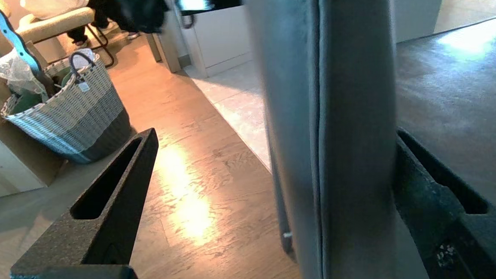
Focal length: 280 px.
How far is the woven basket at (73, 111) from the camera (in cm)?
110.2
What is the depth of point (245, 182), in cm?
102.6
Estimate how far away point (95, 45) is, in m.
2.467
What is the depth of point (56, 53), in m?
2.415
